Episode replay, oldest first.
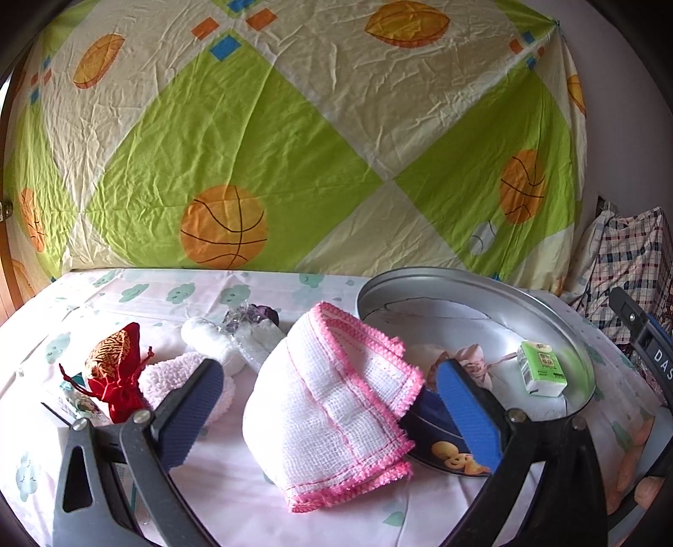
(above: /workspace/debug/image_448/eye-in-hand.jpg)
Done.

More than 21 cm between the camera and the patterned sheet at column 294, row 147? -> yes
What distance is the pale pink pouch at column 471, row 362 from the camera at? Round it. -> It's roughly 21 cm from the lens.
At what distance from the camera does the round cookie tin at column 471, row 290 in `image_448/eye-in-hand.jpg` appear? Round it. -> 33 cm or so.
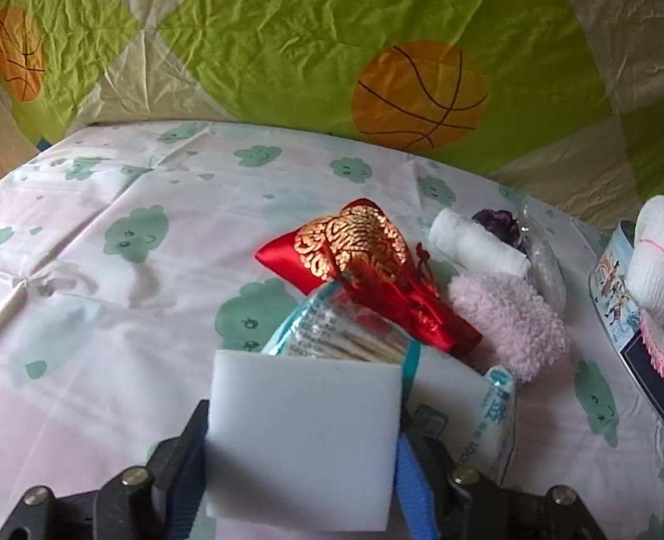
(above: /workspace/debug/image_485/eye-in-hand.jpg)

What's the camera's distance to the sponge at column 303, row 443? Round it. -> Estimated at 9 cm.
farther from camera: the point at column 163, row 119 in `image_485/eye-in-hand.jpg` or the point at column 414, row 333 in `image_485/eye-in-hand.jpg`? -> The point at column 163, row 119 in `image_485/eye-in-hand.jpg` is the more distant one.
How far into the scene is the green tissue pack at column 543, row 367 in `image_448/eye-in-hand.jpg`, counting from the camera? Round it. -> Its depth is about 19 cm.
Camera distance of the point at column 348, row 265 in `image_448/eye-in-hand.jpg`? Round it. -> About 44 cm from the camera.
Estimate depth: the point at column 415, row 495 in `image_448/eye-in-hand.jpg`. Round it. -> 12 cm.
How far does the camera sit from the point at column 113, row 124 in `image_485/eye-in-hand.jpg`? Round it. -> Depth: 39 cm.
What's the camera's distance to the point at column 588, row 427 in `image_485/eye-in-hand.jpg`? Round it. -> Its depth is about 15 cm.
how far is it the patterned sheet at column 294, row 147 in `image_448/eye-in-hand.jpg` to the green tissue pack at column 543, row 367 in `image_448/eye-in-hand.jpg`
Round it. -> The distance is about 41 cm.
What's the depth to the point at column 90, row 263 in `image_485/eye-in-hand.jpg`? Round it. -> It's roughly 18 cm from the lens.
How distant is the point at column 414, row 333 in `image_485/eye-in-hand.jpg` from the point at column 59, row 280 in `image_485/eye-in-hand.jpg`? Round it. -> Estimated: 20 cm.
